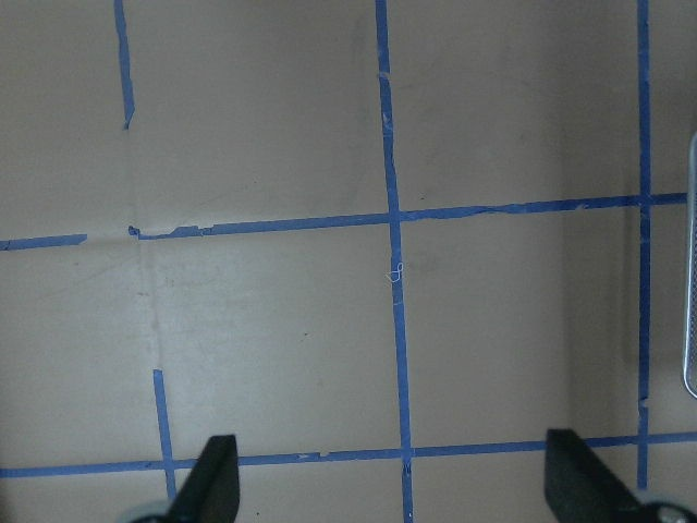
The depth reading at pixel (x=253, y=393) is 0.511 meters.
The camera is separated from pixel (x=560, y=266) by 0.487 meters.
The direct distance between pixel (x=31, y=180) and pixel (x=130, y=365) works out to 0.206 meters.
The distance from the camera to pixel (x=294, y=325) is 0.501 meters.
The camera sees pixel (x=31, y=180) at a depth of 0.489 meters.
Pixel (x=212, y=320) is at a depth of 0.502 meters.
